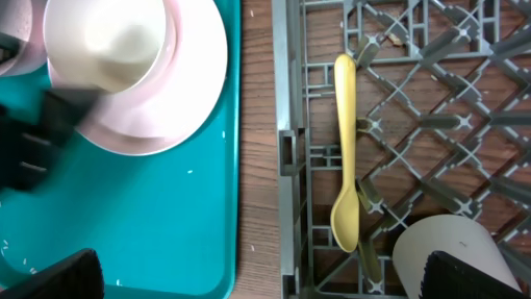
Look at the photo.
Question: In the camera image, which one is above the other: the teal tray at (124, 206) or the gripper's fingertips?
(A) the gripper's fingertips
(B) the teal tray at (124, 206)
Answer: B

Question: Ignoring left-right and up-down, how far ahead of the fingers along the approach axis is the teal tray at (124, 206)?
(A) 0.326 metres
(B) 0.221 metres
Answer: B

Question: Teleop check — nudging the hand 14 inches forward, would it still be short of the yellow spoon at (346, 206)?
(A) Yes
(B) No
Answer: B

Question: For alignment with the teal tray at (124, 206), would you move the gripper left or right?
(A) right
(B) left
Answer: B

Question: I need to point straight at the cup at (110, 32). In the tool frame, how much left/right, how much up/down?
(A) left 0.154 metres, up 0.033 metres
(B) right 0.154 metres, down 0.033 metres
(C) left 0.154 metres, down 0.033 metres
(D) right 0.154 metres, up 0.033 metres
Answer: A

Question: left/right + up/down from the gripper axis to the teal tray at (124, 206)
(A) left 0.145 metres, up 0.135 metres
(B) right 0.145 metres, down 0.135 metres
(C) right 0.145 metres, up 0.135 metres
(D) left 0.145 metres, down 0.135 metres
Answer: D

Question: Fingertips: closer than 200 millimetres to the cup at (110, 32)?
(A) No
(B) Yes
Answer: A

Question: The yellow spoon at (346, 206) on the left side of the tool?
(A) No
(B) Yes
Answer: A

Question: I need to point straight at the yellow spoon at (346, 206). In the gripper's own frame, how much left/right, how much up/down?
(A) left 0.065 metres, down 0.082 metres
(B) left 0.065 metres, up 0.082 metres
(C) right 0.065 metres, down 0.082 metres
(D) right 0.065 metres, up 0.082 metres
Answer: C

